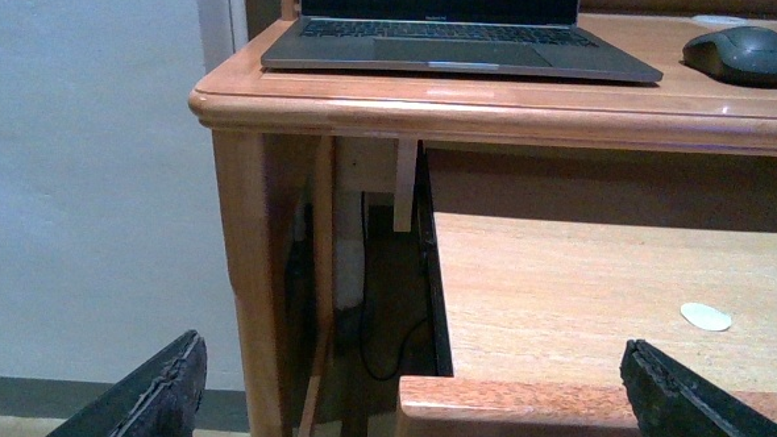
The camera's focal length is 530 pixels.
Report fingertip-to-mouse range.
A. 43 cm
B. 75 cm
A
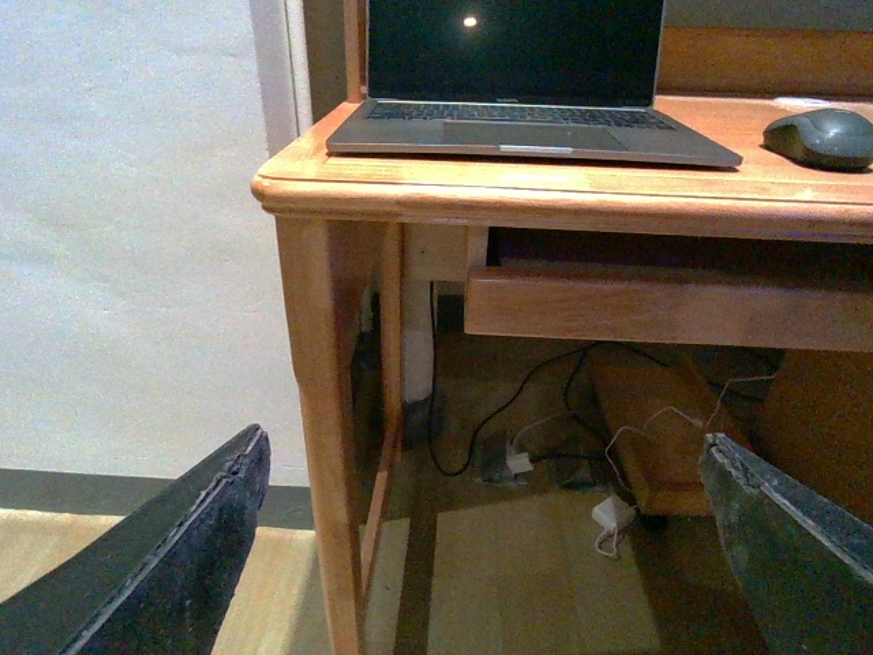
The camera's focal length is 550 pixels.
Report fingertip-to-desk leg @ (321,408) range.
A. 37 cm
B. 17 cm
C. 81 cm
A
